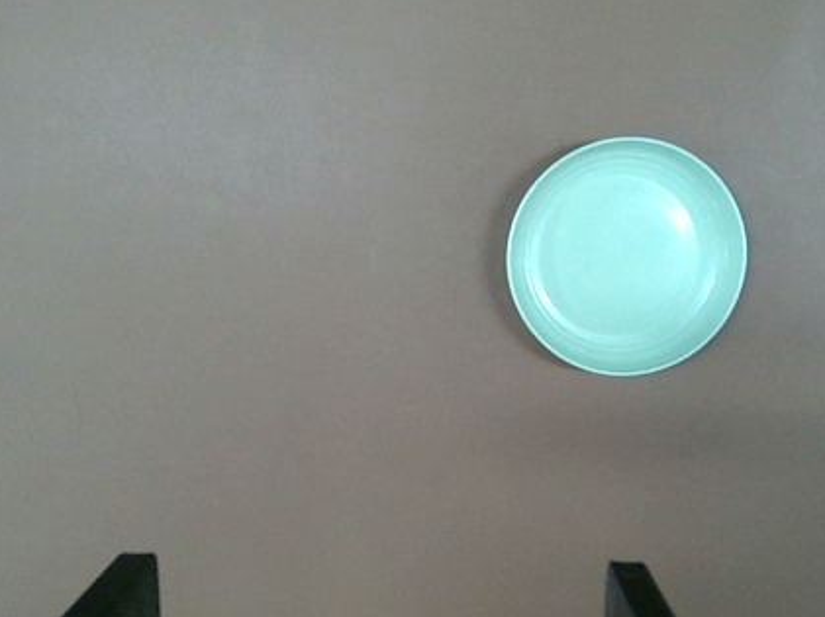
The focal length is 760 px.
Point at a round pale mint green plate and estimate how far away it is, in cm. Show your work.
Location: (628, 239)
Endpoints: (508, 256), (745, 256)
Size in the image = 745 - 508 = 237 px
True size ≈ 19.8 cm
Depth = focal length * true size / size in the image = 760 * 19.8 / 237 = 63.5 cm
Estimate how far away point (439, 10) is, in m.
0.635
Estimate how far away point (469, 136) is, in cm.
64.8
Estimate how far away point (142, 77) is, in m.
0.648
